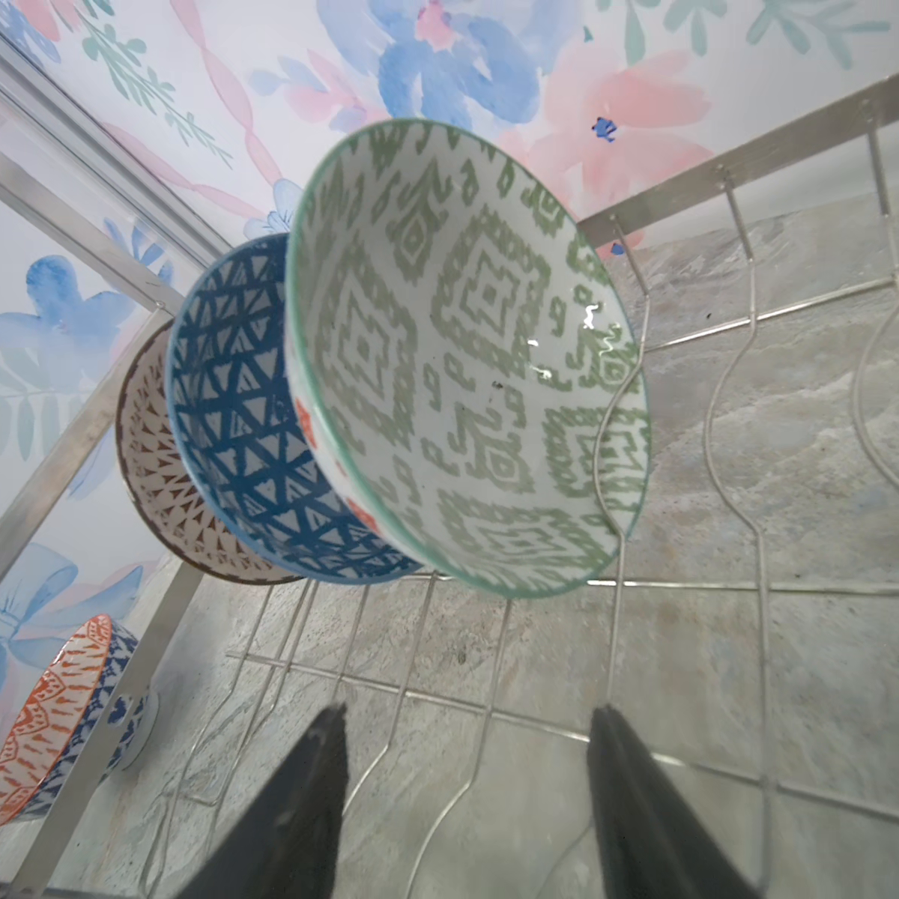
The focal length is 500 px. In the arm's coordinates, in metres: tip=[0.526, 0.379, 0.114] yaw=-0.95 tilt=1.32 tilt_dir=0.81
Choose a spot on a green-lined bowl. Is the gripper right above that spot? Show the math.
Green-lined bowl: pixel (462, 365)
Where the gripper would land: (645, 825)
Gap right in the image ≈ 0.010 m, ignoring height (the point only appears left of the landing spot because of the viewpoint)
Gap up in the image ≈ 0.086 m
Image right, in the arm's axes = (cos(yaw), sin(yaw)) = (cos(-0.95), sin(-0.95)) = (0.582, -0.813)
Image up, in the arm's axes = (-sin(yaw), cos(yaw)) = (0.813, 0.582)
Move = gap right × image right + gap up × image up = 0.010 × (0.582, -0.813) + 0.086 × (0.813, 0.582) = (0.076, 0.042) m
Goal = tip + move = (0.526, 0.379) + (0.076, 0.042) = (0.602, 0.421) m
Distance to move = √(0.076² + 0.042²) = 0.087 m
Lined up (within 0.02 m)? 0.087 ≥ 0.02, so no
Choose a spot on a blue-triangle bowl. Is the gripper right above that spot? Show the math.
Blue-triangle bowl: pixel (245, 435)
Where the gripper would land: (645, 825)
Gap right in the image ≈ -0.050 m
Gap up in the image ≈ 0.076 m
Image right, in the arm's axes = (cos(yaw), sin(yaw)) = (cos(-0.95), sin(-0.95)) = (0.582, -0.813)
Image up, in the arm's axes = (-sin(yaw), cos(yaw)) = (0.813, 0.582)
Move = gap right × image right + gap up × image up = -0.050 × (0.582, -0.813) + 0.076 × (0.813, 0.582) = (0.033, 0.085) m
Goal = tip + move = (0.526, 0.379) + (0.033, 0.085) = (0.559, 0.464) m
Distance to move = √(0.033² + 0.085²) = 0.091 m
Lined up (within 0.02 m)? 0.091 ≥ 0.02, so no
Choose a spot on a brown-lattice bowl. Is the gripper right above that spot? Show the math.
Brown-lattice bowl: pixel (151, 474)
Where the gripper would land: (645, 825)
Gap right in the image ≈ -0.107 m
Gap up in the image ≈ 0.091 m
Image right, in the arm's axes = (cos(yaw), sin(yaw)) = (cos(-0.95), sin(-0.95)) = (0.582, -0.813)
Image up, in the arm's axes = (-sin(yaw), cos(yaw)) = (0.813, 0.582)
Move = gap right × image right + gap up × image up = -0.107 × (0.582, -0.813) + 0.091 × (0.813, 0.582) = (0.012, 0.140) m
Goal = tip + move = (0.526, 0.379) + (0.012, 0.140) = (0.538, 0.519) m
Distance to move = √(0.012² + 0.140²) = 0.141 m
Lined up (within 0.02 m)? 0.141 ≥ 0.02, so no
